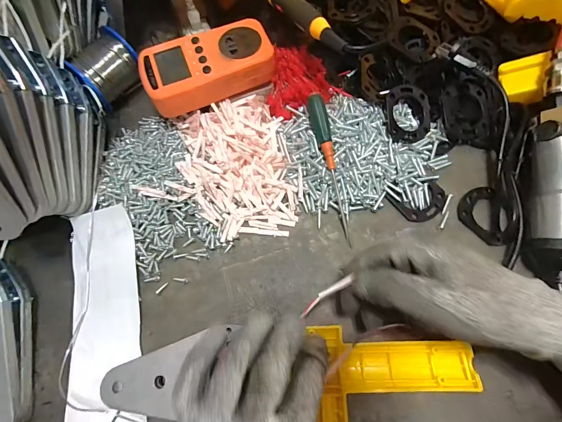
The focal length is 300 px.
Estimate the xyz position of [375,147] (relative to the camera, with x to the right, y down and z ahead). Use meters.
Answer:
(0.095, -0.064, 0.309)

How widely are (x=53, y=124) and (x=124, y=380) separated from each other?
0.722 ft

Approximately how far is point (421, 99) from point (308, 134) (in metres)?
0.124

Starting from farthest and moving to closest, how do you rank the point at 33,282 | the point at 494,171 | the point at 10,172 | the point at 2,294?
1. the point at 494,171
2. the point at 33,282
3. the point at 2,294
4. the point at 10,172

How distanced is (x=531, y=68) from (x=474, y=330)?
0.948 feet

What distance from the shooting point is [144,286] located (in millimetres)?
276

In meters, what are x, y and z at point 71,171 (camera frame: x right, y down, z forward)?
(-0.190, -0.036, 0.270)

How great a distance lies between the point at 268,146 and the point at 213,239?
0.350 feet

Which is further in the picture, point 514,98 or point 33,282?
point 514,98

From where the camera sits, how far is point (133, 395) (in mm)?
238

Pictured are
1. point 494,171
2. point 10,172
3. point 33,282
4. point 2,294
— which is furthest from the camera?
point 494,171

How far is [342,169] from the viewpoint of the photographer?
303 millimetres

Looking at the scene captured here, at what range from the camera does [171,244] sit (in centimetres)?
29.0

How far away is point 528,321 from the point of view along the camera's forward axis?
0.585 ft

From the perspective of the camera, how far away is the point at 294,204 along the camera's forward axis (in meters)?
0.301

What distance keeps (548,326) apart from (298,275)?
0.175m

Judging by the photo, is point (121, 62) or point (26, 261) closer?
point (26, 261)

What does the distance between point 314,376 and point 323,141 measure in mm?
201

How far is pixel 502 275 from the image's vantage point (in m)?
0.192

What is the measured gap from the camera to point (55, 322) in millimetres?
275

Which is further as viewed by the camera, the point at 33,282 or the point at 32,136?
the point at 33,282

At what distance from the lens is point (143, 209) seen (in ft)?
0.966

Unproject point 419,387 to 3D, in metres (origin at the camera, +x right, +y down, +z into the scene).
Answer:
(0.105, 0.134, 0.233)
